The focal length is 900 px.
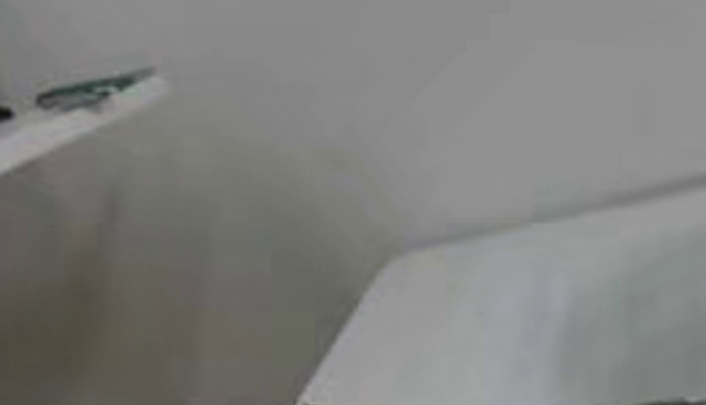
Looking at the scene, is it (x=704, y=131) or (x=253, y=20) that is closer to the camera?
(x=704, y=131)

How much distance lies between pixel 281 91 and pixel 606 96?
0.278 m

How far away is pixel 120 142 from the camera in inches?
33.87

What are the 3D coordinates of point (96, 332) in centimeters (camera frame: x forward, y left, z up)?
(94.4, 25.9, -13.3)

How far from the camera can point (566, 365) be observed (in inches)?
19.54

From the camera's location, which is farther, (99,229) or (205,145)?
(99,229)

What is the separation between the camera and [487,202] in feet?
2.484

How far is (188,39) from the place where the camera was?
0.802 metres

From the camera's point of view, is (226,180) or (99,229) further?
(99,229)

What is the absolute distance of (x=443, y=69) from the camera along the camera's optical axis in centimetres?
73.4

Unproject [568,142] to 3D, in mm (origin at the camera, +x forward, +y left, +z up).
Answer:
(718, -177, 49)

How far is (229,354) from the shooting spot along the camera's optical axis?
0.898 metres

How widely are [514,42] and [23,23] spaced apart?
1.487 ft

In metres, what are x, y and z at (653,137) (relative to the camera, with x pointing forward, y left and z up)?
(0.694, -0.239, 0.052)

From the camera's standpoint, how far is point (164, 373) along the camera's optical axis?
932mm

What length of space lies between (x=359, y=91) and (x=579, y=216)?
21.2cm

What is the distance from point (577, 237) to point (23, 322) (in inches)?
23.74

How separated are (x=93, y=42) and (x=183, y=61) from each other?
0.292 feet

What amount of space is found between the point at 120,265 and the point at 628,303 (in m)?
0.538

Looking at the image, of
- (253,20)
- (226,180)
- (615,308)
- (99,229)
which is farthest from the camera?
(99,229)

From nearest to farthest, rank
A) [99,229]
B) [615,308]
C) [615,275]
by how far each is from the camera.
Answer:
[615,308], [615,275], [99,229]

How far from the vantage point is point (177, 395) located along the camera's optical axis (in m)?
0.935

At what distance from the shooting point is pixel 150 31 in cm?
81.3
